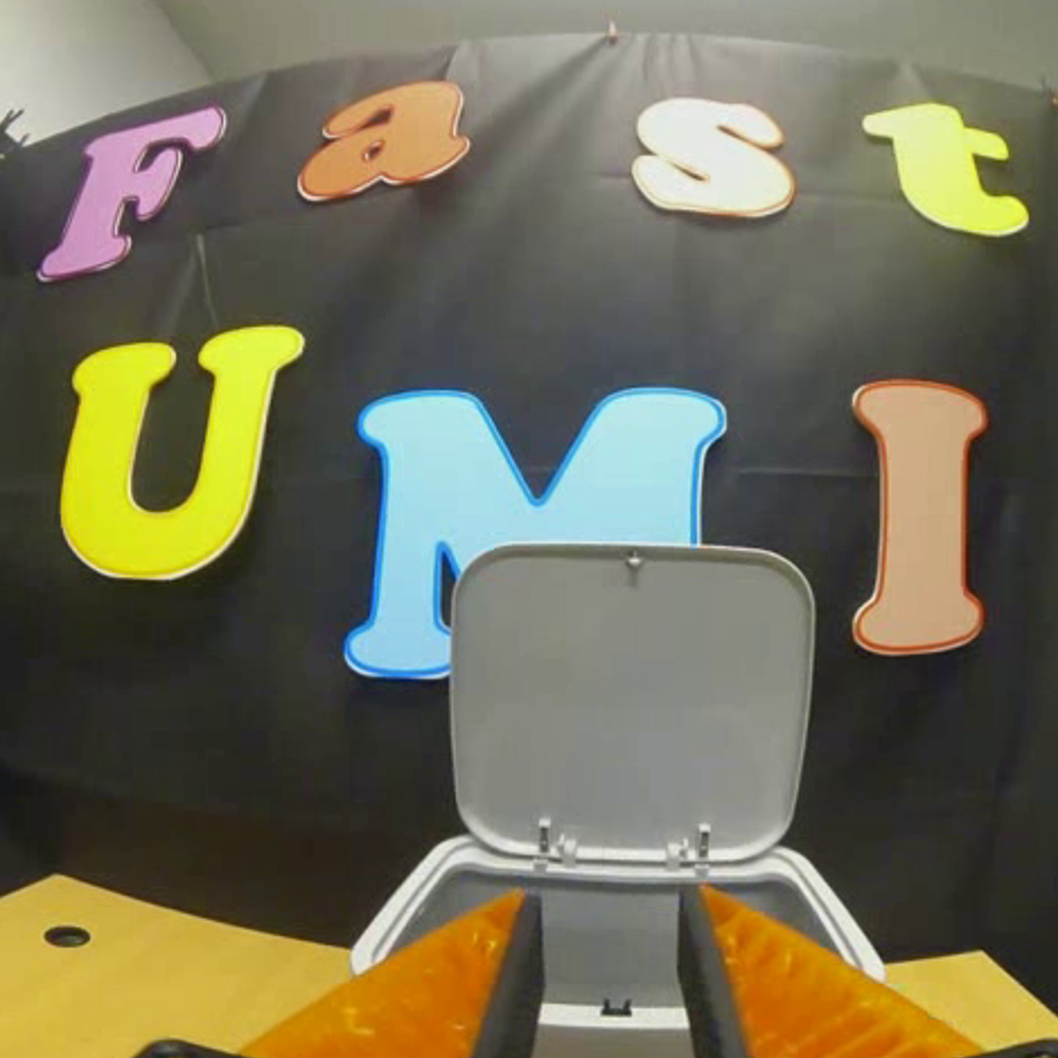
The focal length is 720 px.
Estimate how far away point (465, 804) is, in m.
0.387
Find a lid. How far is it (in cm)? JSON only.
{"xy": [628, 644], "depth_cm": 37.3}
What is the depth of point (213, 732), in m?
0.645
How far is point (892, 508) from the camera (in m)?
0.652
